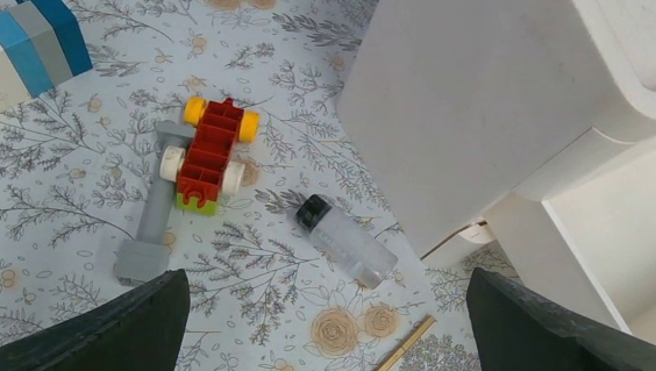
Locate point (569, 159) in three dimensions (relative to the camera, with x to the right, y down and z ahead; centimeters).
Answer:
(13.2, -1.4, 27.1)

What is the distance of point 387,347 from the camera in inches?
16.10

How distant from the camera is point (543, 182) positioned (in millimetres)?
296

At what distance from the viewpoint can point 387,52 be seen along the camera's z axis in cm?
38.2

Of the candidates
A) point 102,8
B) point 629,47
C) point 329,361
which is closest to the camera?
point 629,47

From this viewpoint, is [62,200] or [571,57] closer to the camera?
[571,57]

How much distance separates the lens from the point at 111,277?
1.271 feet

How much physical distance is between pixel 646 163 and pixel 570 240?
7.38 inches

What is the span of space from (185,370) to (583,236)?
32.7 cm

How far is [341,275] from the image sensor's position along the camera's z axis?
42.7 centimetres

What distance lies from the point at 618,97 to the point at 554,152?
5.0 centimetres

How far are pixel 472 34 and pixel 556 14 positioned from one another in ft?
0.19

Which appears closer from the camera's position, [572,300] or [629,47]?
[629,47]

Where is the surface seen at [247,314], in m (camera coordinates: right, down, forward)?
(-0.065, 0.104, 0.397)

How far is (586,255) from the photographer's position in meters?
0.38

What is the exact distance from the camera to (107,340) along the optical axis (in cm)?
9.5

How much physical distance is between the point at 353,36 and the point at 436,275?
26.7cm

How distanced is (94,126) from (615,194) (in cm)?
44.8

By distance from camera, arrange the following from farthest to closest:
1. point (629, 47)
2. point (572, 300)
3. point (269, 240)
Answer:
1. point (269, 240)
2. point (572, 300)
3. point (629, 47)

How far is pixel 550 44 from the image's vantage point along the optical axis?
0.829ft

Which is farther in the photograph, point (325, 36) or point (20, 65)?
point (325, 36)

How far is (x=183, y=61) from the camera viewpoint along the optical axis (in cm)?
48.4

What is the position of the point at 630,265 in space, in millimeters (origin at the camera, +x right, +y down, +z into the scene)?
(242, 64, 390)
